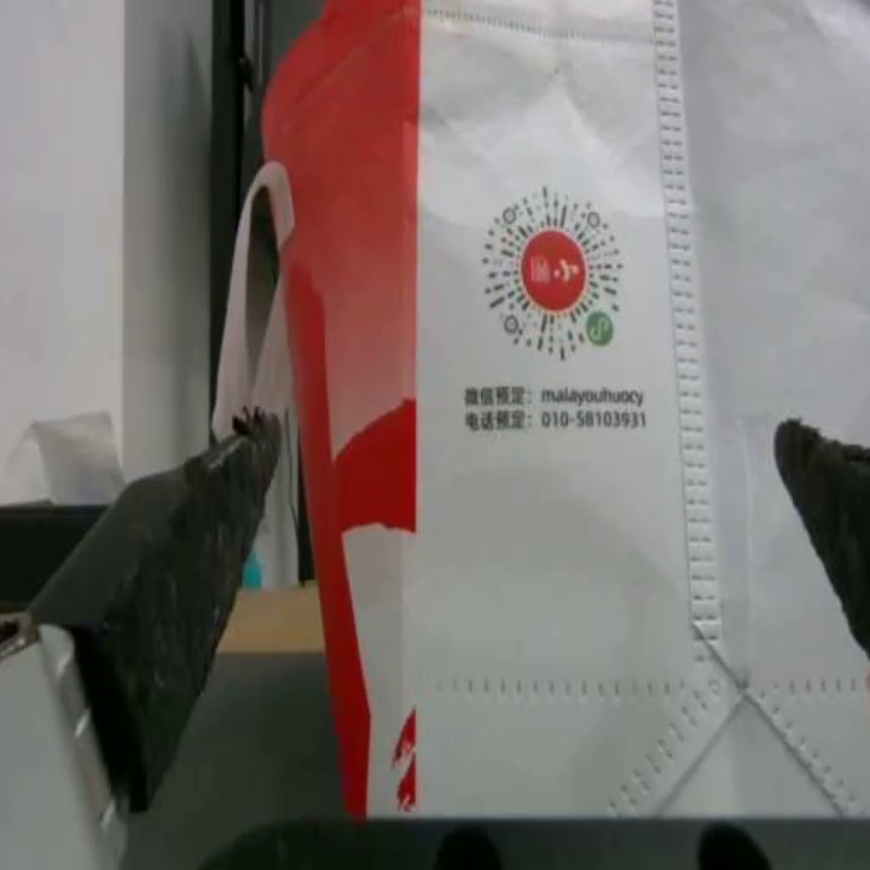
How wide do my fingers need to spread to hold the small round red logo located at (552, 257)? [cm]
2.1 cm.
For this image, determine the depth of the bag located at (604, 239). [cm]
19.6 cm.
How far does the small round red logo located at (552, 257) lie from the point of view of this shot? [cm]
19.4 cm.
